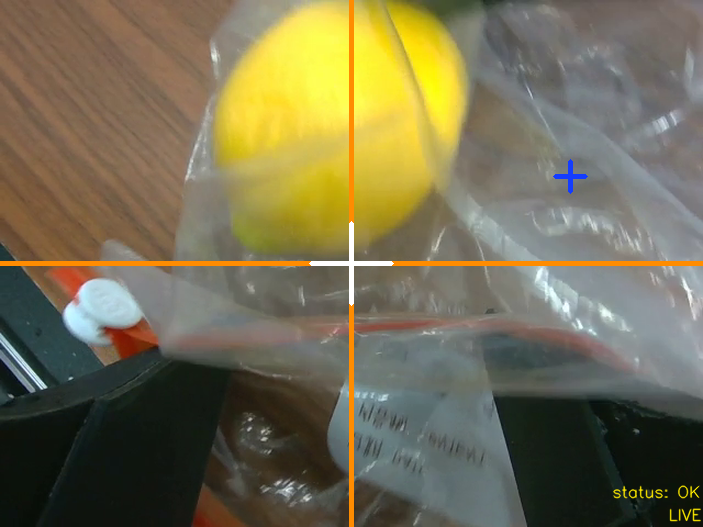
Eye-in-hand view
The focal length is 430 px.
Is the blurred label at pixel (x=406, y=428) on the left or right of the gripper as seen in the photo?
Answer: Right
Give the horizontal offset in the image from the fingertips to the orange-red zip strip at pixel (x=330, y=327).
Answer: 0.9 centimeters to the left
